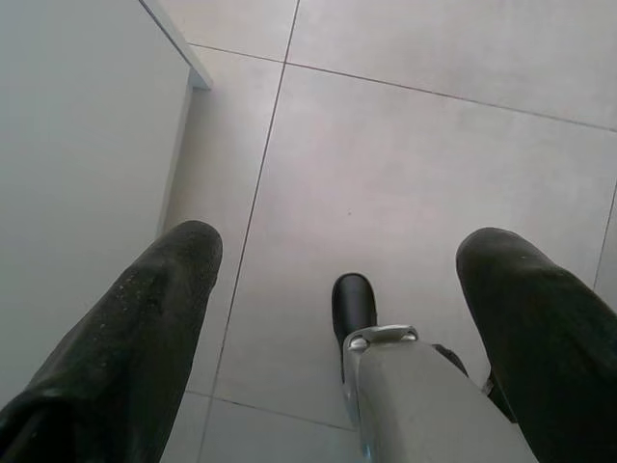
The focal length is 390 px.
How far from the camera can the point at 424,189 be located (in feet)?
2.136

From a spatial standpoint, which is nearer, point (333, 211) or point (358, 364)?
point (358, 364)

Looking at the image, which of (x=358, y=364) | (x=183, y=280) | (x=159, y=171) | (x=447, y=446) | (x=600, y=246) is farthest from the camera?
(x=600, y=246)

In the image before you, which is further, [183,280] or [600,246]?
[600,246]

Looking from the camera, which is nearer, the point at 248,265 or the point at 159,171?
the point at 159,171

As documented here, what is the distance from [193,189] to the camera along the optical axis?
65.7 centimetres

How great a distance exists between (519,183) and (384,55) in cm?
31.1

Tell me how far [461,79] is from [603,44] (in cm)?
24.2

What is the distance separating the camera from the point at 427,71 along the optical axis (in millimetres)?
660

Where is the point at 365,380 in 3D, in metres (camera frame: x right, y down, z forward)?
(0.035, 0.098, 0.256)

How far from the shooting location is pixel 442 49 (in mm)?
660

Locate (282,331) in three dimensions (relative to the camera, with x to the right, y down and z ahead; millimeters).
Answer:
(-48, 166, 647)

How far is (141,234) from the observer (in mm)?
527

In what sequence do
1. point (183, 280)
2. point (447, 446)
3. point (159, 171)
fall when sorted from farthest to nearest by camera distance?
point (159, 171), point (447, 446), point (183, 280)

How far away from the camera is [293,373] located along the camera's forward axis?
0.644m

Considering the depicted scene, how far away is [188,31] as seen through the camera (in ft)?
2.201

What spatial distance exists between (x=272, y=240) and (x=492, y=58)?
479 mm

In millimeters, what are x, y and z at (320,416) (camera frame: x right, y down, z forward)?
(14, 305, 643)

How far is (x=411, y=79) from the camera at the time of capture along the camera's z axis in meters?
0.660

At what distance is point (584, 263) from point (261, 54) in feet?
2.110

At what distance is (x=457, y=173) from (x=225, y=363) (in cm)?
49.7

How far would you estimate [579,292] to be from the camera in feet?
0.228

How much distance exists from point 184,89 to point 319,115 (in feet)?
0.727
